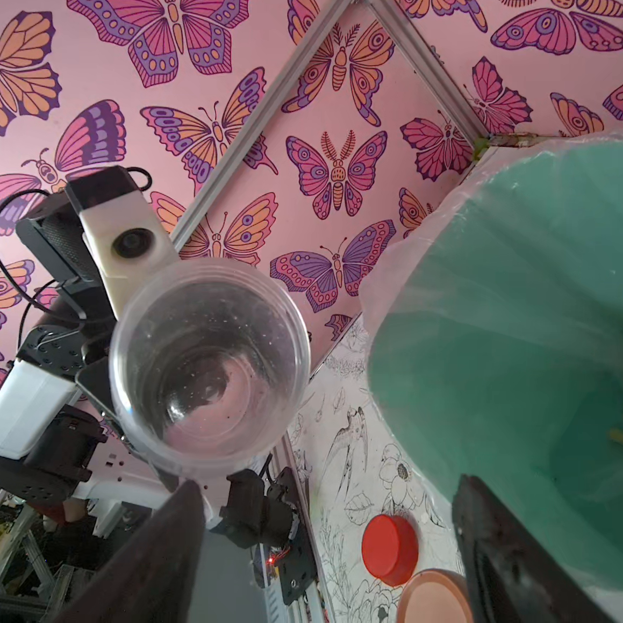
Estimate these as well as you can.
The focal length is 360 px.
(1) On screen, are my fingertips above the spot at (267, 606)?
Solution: Yes.
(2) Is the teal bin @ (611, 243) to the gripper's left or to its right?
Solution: Right, I think.
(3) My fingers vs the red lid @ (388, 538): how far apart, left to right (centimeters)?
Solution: Best guess: 7.4 centimeters right.
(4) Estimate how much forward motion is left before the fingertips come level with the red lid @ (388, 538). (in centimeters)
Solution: Looks like 21.8 centimeters.
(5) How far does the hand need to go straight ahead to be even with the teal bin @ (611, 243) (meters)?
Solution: Something like 0.199 meters.
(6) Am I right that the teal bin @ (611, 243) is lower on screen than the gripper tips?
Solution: No.
